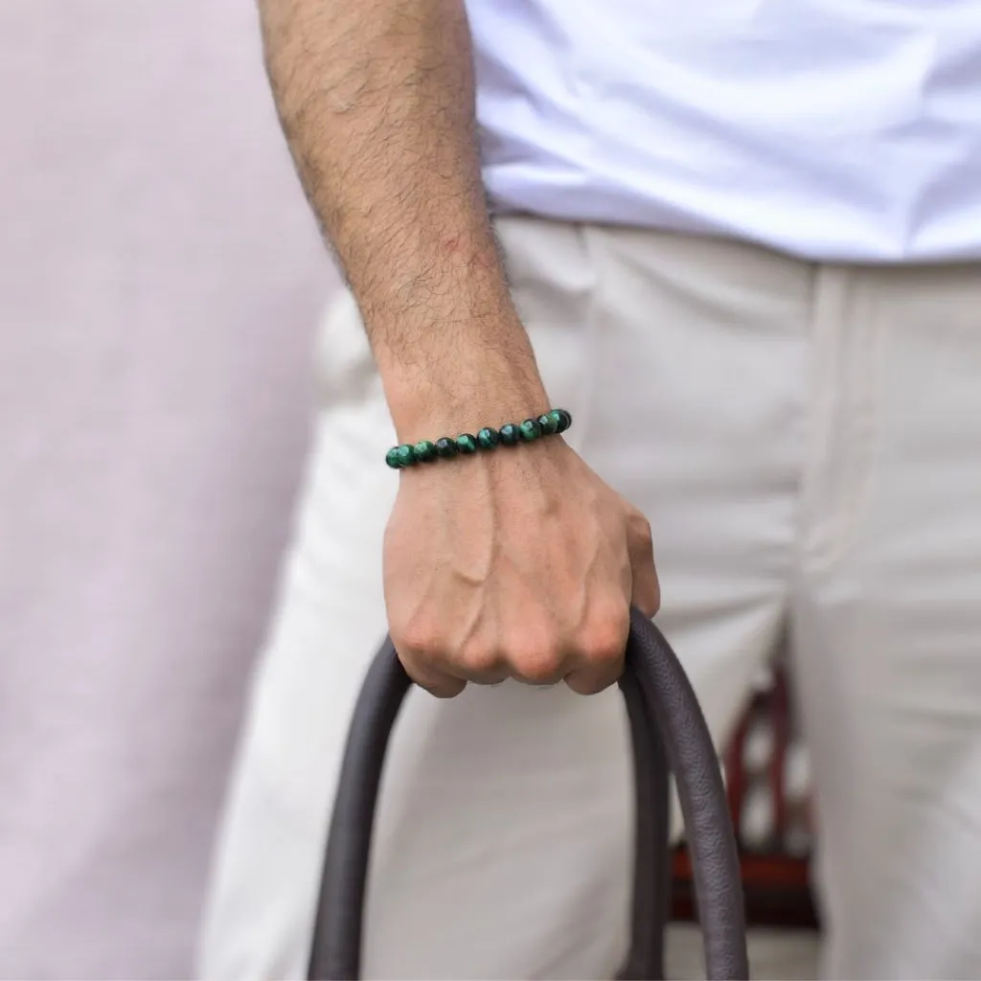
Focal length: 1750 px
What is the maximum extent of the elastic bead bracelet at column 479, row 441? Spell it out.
three inches
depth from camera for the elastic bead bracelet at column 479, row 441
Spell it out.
twenty-six inches
